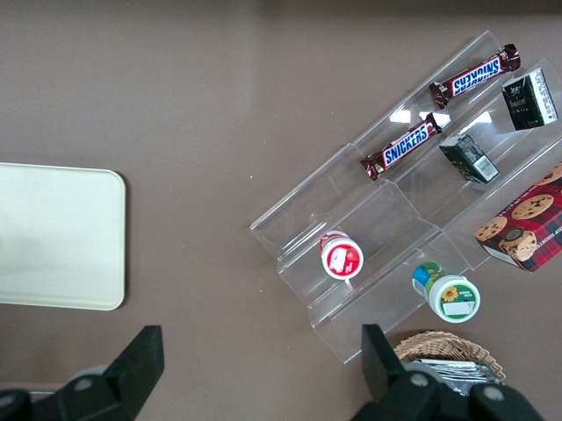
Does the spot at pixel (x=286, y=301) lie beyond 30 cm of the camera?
Yes.

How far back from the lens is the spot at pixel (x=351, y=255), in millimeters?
415

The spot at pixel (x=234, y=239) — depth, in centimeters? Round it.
61

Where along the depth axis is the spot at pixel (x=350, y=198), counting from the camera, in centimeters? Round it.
60

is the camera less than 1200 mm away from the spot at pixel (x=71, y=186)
Yes.

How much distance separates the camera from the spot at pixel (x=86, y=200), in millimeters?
612

